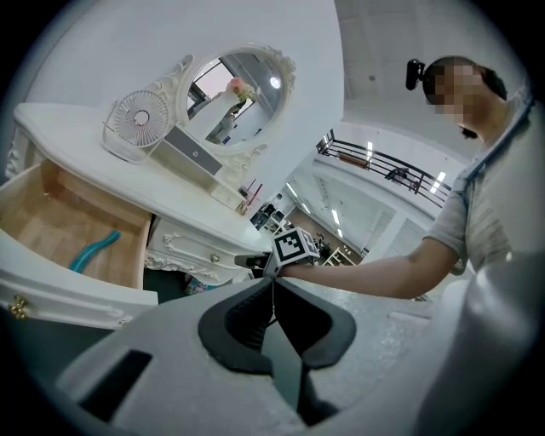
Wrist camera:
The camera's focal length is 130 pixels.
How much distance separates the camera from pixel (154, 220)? roughly 27.6 cm
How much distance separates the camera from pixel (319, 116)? roughly 82.7 cm
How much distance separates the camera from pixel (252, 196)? roughly 72.1 cm
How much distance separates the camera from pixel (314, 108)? roughly 75.1 cm
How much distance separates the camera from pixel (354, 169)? roughly 262.0 cm
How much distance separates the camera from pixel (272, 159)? roughly 81.3 cm
